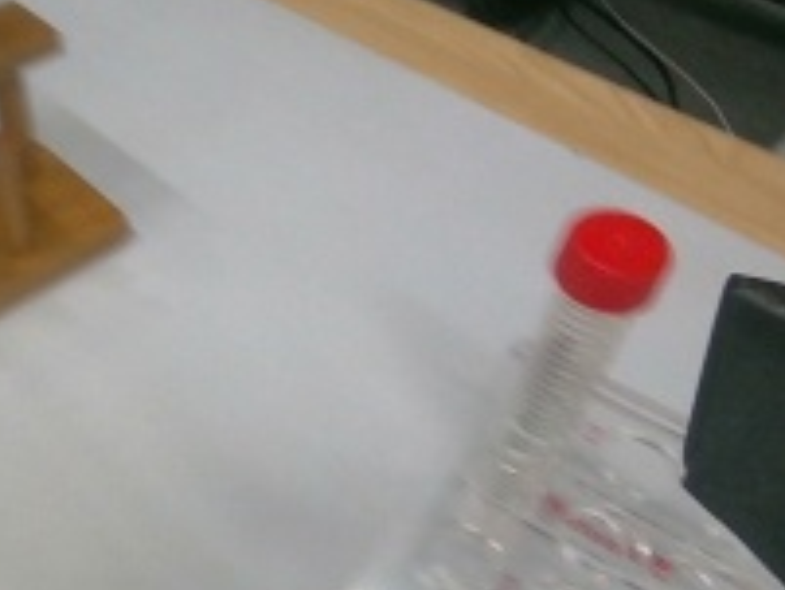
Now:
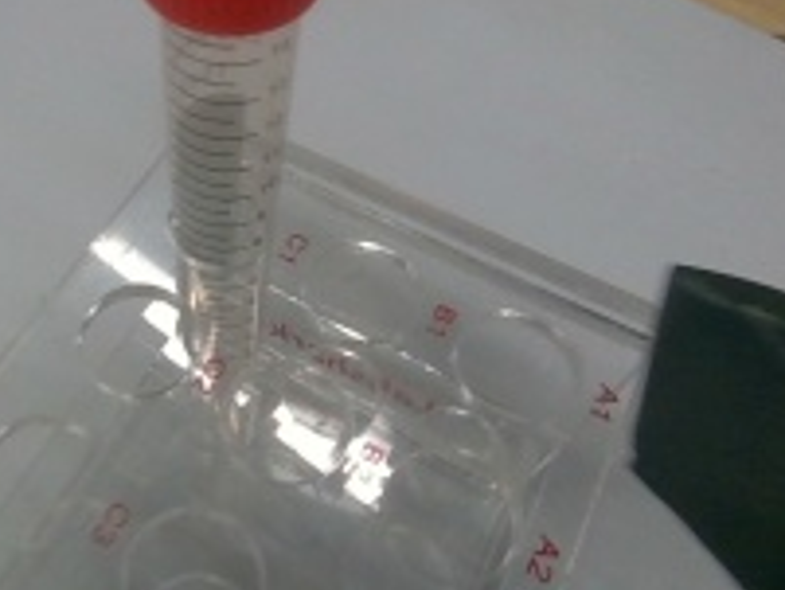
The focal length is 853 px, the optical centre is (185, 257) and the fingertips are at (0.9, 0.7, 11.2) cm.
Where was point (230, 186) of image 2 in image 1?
[564, 389]
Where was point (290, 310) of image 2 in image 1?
[587, 473]
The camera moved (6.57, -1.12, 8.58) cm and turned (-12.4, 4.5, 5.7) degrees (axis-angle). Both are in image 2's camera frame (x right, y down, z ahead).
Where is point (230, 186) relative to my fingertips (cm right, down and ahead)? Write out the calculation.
Match in image 1: (564, 389)
Lens distortion: small
With the camera's turn undone = (564, 389) rotated by (12.4, -4.5, -5.7) degrees = (486, 169)
Shift in x = 486 - 230 = 256 px
Pixels from centre = 486 - 185 = 301 px
Depth = (focal length * move right - pixels from centre * move ahead) / shift = (853 * 6.57 - 301 * 8.58) / 256 = (5604.21 - 2582.58) / 256 = 3021.63 / 256 = 11.8 cm
Right of the camera = (x - centre x) * depth / focal length = (230 - 185) * 11.8 / 853 = 0.6 cm
Down from the camera = (y - centre y) * depth / focal length = (186 - 257) * 11.8 / 853 = -1.0 cm
Offset = (right, down, depth) - fingertips = (0.6, -1.0, 11.8) - (0.9, 0.7, 11.2) = (-0.3, -1.7, 0.6) cm
Would the fingertips close on that exact spot? maybe
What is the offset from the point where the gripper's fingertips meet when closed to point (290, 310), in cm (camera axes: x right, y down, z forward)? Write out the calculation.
Match in image 1: (587, 473)
Lens distortion: small
With the camera's turn undone = (587, 473) rotated by (12.4, -4.5, -5.7) degrees = (508, 245)
Shift in x = 508 - 290 = 218 px
Pixels from centre = 508 - 185 = 323 px
Depth = (focal length * move right - pixels from centre * move ahead) / shift = (853 * 6.57 - 323 * 8.58) / 218 = (5604.21 - 2771.34) / 218 = 2832.87 / 218 = 13.0 cm
Right of the camera = (x - centre x) * depth / focal length = (290 - 185) * 13.0 / 853 = 1.6 cm
Down from the camera = (y - centre y) * depth / focal length = (310 - 257) * 13.0 / 853 = 0.8 cm
Offset = (right, down, depth) - fingertips = (1.6, 0.8, 13.0) - (0.9, 0.7, 11.2) = (0.7, 0.1, 1.8) cm
Would the fingertips close on that exact spot? no
